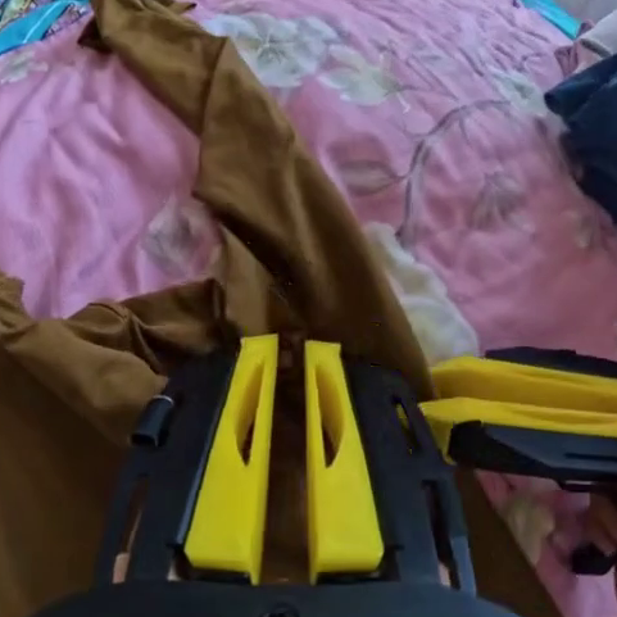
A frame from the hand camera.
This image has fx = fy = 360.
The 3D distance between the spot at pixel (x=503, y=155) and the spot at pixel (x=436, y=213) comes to 0.119 metres.
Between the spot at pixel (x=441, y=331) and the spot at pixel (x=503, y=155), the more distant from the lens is the spot at pixel (x=503, y=155).
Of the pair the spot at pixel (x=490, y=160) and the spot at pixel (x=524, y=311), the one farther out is the spot at pixel (x=490, y=160).
